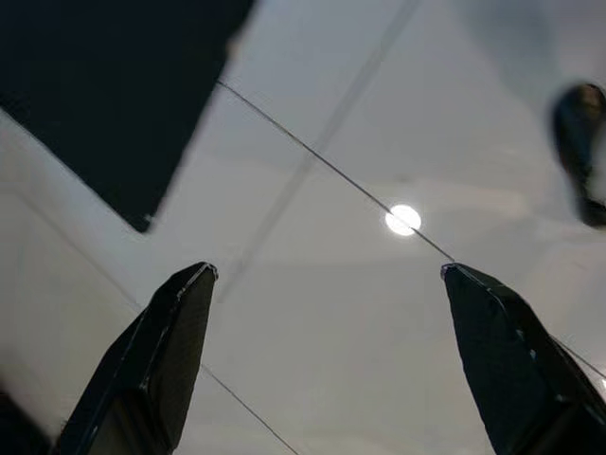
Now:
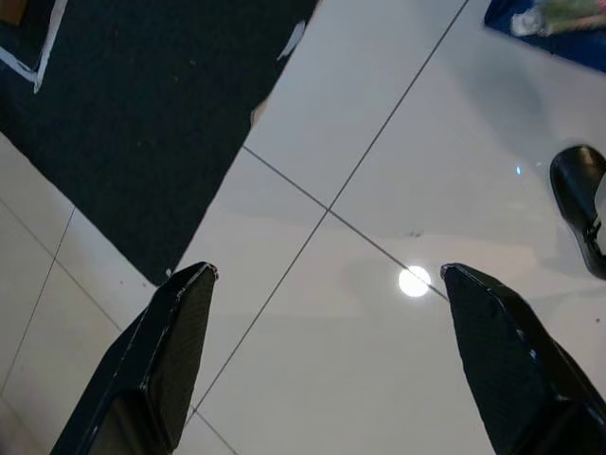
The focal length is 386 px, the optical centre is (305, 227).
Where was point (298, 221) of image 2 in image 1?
[283, 164]
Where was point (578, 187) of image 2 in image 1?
[577, 130]
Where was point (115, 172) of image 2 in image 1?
[83, 110]
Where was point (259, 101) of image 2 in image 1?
[234, 29]
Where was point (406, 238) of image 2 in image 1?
[395, 183]
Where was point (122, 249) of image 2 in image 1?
[99, 194]
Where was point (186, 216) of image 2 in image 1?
[164, 159]
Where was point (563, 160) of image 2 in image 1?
[565, 100]
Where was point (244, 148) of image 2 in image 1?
[223, 84]
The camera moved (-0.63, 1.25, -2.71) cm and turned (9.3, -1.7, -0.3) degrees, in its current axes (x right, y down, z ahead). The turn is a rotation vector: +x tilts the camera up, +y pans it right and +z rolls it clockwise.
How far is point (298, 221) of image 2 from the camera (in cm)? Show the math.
Same point in image 1: (283, 164)
Lens distortion: small
Corrected for the turn = (283, 164) rotated by (-9.3, 1.7, 0.3) degrees = (295, 227)
Parallax in y = 227 - 221 = 6 px, too small to triangulate
Depth by eye ≈ 73.3 cm
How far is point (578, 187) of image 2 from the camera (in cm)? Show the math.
Same point in image 1: (577, 130)
Lens distortion: small
Corrected for the turn = (577, 130) rotated by (-9.3, 1.7, 0.3) degrees = (587, 195)
Parallax in x = 587 - 578 = 9 px, too small to triangulate
Depth by eye ≈ 54.4 cm
